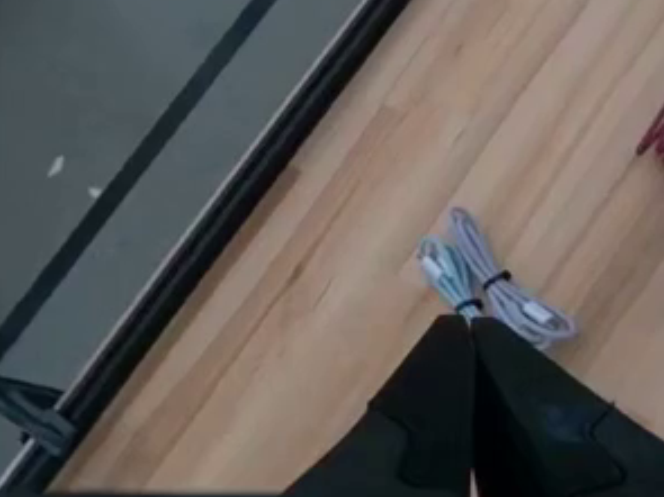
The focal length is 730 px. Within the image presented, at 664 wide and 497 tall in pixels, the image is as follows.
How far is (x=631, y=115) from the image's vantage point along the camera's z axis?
1.532ft

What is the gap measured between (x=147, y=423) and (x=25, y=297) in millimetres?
1461

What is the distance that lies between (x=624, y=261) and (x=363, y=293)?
174mm

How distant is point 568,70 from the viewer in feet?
1.636

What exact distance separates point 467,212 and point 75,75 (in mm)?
1881

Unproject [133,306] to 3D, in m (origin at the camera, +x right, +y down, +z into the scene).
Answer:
(-0.147, 0.044, 0.565)

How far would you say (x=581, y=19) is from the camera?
509 millimetres

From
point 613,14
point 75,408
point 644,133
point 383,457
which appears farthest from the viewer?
point 75,408

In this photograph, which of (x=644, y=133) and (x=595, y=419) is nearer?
(x=595, y=419)

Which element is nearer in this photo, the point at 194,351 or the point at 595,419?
the point at 595,419

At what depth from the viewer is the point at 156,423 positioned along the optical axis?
0.537 meters

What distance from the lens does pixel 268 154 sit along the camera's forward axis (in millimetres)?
568

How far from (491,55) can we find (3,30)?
2184mm

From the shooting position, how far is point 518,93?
1.672 feet

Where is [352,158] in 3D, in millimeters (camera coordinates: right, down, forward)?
(16, -68, 550)

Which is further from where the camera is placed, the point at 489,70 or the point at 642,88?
the point at 489,70

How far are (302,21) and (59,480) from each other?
148.6 cm

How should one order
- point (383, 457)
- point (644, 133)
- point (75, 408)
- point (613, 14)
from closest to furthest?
point (383, 457), point (644, 133), point (613, 14), point (75, 408)

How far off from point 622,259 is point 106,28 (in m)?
1.991

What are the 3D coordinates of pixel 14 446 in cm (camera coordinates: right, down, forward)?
(-70.4, 44.2, 171.2)

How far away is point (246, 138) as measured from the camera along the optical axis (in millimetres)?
1762

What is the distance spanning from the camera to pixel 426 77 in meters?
0.548

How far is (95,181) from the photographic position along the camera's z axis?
6.297 ft
